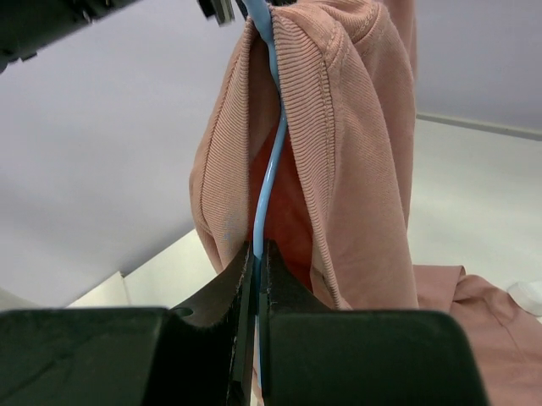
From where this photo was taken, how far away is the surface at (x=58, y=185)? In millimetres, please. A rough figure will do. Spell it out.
Five hundred eighty millimetres
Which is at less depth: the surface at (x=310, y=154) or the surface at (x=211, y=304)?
The surface at (x=211, y=304)
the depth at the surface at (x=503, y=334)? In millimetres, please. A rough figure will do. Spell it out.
Three hundred twenty-six millimetres
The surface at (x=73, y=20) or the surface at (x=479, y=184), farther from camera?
The surface at (x=479, y=184)
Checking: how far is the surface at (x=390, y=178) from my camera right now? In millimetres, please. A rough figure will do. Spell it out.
One hundred forty-two millimetres
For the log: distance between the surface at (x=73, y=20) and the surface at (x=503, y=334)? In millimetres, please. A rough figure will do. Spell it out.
Four hundred twenty-four millimetres
